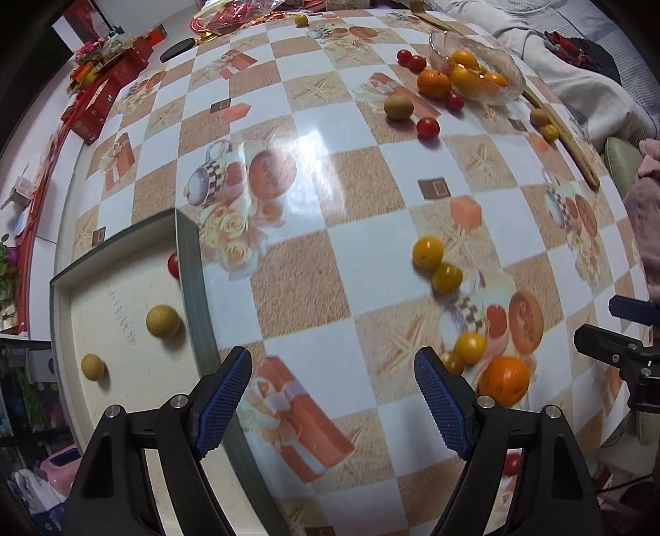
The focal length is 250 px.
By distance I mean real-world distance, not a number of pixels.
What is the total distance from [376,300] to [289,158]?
0.137 m

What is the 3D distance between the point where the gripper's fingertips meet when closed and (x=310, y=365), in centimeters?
4.5

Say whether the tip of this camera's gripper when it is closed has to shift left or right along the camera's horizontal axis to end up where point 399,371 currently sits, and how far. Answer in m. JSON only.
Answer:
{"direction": "right", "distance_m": 0.046}

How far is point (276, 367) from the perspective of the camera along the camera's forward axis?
0.167 metres

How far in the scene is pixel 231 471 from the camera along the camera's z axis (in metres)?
0.149

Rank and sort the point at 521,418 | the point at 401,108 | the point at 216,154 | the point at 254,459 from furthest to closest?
the point at 216,154 > the point at 401,108 > the point at 254,459 > the point at 521,418

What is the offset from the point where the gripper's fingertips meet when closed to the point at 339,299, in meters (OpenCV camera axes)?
(0.005, -0.022, 0.043)

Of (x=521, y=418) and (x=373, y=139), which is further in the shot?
(x=373, y=139)

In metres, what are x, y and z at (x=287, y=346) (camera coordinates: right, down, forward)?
(-0.031, 0.044, 0.170)

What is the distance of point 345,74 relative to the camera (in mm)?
217

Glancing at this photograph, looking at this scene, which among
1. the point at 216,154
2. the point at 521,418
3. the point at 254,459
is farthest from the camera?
the point at 216,154

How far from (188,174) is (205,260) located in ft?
0.314

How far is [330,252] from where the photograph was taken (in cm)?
18.0

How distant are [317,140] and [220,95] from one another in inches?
6.27

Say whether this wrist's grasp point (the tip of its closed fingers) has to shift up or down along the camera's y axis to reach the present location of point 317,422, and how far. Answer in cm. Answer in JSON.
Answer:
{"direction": "down", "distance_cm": 6.4}

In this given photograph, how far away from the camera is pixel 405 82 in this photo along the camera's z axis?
0.693ft

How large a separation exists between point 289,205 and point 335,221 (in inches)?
1.49

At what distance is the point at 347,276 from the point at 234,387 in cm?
11.1

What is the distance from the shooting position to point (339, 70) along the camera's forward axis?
218 millimetres

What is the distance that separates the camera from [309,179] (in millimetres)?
192

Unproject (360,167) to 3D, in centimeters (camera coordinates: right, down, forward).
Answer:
(2.3, -9.3, 19.2)

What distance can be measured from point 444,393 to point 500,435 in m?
0.029

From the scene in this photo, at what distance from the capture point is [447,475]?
14.4cm

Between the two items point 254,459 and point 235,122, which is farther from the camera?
point 235,122

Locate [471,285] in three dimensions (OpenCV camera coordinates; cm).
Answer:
(10.4, 0.3, 17.1)

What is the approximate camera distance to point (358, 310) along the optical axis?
6.77 inches

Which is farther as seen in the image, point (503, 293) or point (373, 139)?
point (373, 139)
